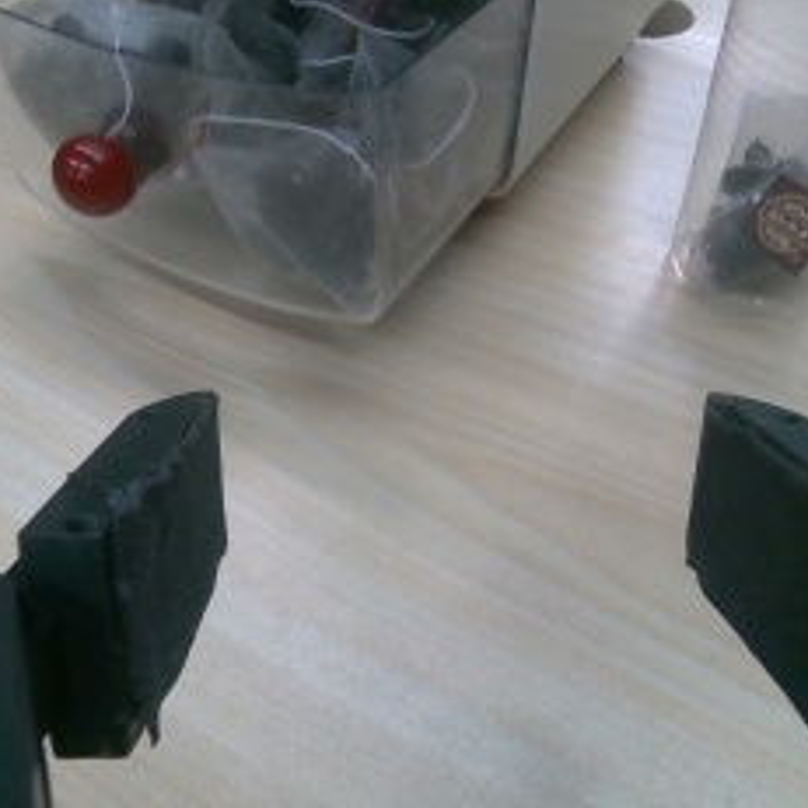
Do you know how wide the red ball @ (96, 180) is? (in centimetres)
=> 1.7
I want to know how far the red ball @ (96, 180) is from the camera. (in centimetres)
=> 15.8
